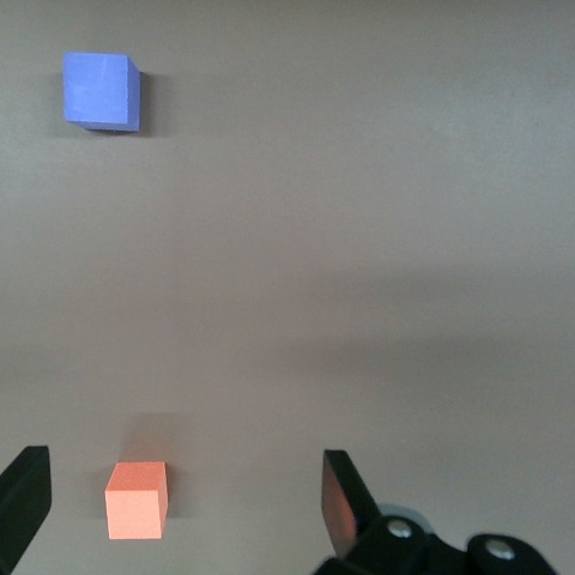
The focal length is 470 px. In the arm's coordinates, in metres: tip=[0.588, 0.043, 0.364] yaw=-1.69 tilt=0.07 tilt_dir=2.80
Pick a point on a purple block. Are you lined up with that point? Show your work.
Purple block: pixel (100, 92)
Where the gripper would land: (213, 282)
Offset right in the image ≈ -0.100 m
Offset up in the image ≈ 0.187 m
Image right, in the arm's axes = (cos(yaw), sin(yaw)) = (cos(-1.69), sin(-1.69)) = (-0.119, -0.993)
Image up, in the arm's axes = (-sin(yaw), cos(yaw)) = (0.993, -0.119)
Move = offset right × image right + offset up × image up = -0.100 × (-0.119, -0.993) + 0.187 × (0.993, -0.119) = (0.198, 0.077) m
New position = tip + move = (0.588, 0.043) + (0.198, 0.077) = (0.786, 0.120) m
Length of the move = √(0.198² + 0.077²) = 0.212 m
Lined up (within 0.02 m)? 0.212 ≥ 0.02, so no
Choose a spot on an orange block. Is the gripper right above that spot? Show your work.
Orange block: pixel (135, 500)
Where the gripper would land: (213, 282)
Offset right in the image ≈ -0.089 m
Offset up in the image ≈ -0.239 m
Image right, in the arm's axes = (cos(yaw), sin(yaw)) = (cos(-1.69), sin(-1.69)) = (-0.119, -0.993)
Image up, in the arm's axes = (-sin(yaw), cos(yaw)) = (0.993, -0.119)
Move = offset right × image right + offset up × image up = -0.089 × (-0.119, -0.993) + (-0.239) × (0.993, -0.119) = (-0.227, 0.117) m
New position = tip + move = (0.588, 0.043) + (-0.227, 0.117) = (0.361, 0.160) m
Length of the move = √((-0.227)² + 0.117²) = 0.255 m
Lined up (within 0.02 m)? 0.255 ≥ 0.02, so no
